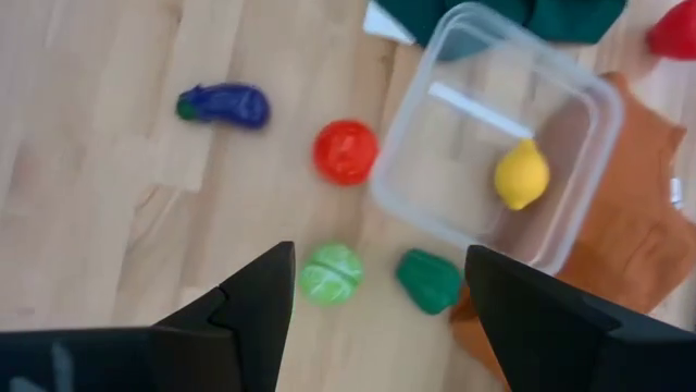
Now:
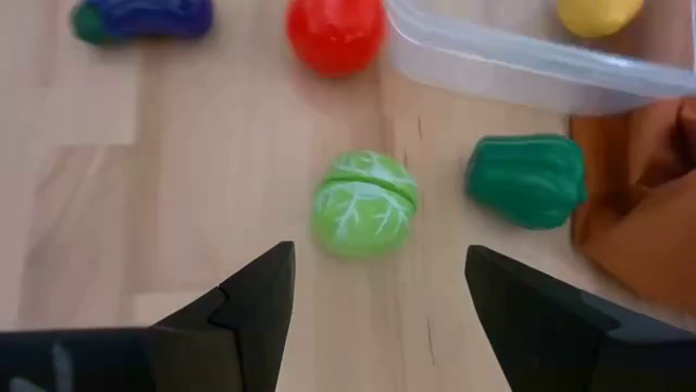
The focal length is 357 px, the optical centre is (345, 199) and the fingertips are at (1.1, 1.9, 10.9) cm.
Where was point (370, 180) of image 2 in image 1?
[336, 271]
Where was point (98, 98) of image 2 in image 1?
[180, 156]
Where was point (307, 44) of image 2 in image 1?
[323, 166]
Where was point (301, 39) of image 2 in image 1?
[321, 162]
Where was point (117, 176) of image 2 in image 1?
[185, 212]
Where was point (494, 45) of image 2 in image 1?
[420, 222]
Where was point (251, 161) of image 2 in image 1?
[271, 221]
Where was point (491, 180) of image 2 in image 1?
[407, 277]
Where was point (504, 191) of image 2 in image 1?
[412, 287]
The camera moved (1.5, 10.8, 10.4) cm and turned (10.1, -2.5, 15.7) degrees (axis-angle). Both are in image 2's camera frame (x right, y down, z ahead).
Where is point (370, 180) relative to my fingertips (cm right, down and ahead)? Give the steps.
In image 1: (336, 271)
Lens distortion: small
With the camera's turn undone = (336, 271) rotated by (-10.1, 2.5, -15.7) degrees = (381, 337)
Shift in y = 337 - 180 = 157 px
Pixels from centre = 337 - 199 = 138 px
Depth = (focal length · move down - pixels from centre · move ahead) / shift = (357 · 10.8 - 138 · 10.4) / 157 = (3855.6 - 1435.2) / 157 = 2420.4 / 157 = 15.4 cm
Right of the camera = (x - centre x) · depth / focal length = (370 - 345) · 15.4 / 357 = 1.1 cm
Down from the camera = (y - centre y) · depth / focal length = (180 - 199) · 15.4 / 357 = -0.8 cm
From the fingertips = (right, down, depth) - fingertips = (1.1, -0.8, 15.4) - (1.1, 1.9, 10.9) = (0.0, -2.7, 4.5) cm
Between the fingers? no
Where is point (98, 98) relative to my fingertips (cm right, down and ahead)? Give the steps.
In image 1: (180, 156)
Lens distortion: small
With the camera's turn undone = (180, 156) rotated by (-10.1, 2.5, -15.7) degrees = (201, 262)
Shift in y = 262 - 98 = 164 px
Pixels from centre = 262 - 199 = 63 px
Depth = (focal length · move down - pixels from centre · move ahead) / shift = (357 · 10.8 - 63 · 10.4) / 164 = (3855.6 - 655.2) / 164 = 3200.4 / 164 = 19.5 cm
Right of the camera ≈ -13.7 cm
Down from the camera ≈ -5.6 cm
From the fingertips = (right, down, depth) - fingertips = (-13.7, -5.6, 19.5) - (1.1, 1.9, 10.9) = (-14.8, -7.5, 8.6) cm
Between the fingers? no
